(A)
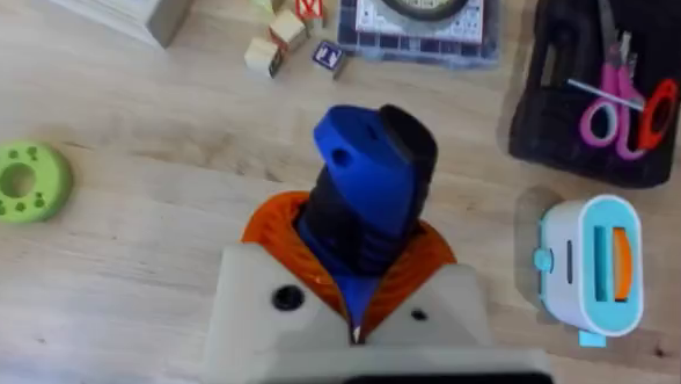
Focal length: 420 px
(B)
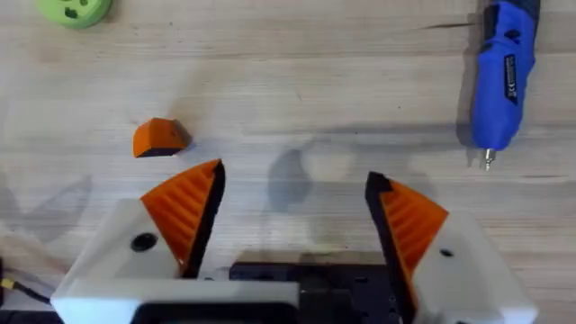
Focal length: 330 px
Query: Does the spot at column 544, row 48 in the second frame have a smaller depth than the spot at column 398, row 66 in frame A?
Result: yes
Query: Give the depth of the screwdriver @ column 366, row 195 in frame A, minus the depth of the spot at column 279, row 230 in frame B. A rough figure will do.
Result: -9 inches
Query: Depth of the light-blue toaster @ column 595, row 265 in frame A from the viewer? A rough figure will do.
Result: 16 inches
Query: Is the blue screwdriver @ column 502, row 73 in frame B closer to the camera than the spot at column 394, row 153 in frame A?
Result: no
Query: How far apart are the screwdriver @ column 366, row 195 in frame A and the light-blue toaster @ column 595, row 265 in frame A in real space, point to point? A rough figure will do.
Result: 14 inches
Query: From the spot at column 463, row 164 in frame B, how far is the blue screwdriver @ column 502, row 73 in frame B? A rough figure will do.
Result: 4 inches
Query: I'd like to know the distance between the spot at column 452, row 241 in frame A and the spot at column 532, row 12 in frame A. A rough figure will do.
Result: 12 inches
